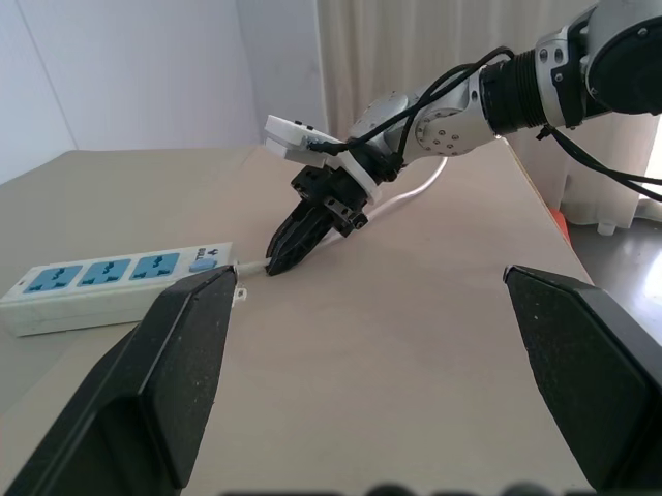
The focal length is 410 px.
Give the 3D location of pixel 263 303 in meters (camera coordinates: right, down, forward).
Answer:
(-0.056, 0.045, 0.339)

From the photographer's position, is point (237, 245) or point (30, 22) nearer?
point (237, 245)

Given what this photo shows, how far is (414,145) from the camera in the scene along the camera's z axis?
1.162 feet

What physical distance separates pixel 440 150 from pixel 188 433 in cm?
32.6

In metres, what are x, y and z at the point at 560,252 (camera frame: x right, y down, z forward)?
(0.207, 0.002, 0.361)

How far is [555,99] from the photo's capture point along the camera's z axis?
11.23 inches

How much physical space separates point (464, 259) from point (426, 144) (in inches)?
4.28

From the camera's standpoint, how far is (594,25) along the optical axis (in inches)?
10.10

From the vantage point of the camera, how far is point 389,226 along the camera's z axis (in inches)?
16.88

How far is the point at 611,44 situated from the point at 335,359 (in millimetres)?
262

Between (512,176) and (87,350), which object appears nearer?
(87,350)

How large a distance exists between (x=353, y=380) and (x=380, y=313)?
2.71 inches

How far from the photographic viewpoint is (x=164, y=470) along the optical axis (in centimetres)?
6.6

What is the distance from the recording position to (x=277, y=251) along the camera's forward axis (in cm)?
36.5

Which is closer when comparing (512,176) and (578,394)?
(578,394)

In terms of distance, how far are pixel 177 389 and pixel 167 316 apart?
0.50 inches

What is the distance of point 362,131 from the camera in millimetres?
353

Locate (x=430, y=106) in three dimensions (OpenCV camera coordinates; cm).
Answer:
(8.2, -11.7, 32.8)

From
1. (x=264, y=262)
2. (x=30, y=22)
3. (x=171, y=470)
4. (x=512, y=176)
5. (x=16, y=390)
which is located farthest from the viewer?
(x=30, y=22)

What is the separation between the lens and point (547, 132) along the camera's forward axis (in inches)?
12.60

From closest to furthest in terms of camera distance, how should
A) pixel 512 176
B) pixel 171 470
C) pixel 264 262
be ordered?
pixel 171 470, pixel 264 262, pixel 512 176

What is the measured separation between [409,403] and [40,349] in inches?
11.26

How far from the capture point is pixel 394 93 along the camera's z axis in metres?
0.361
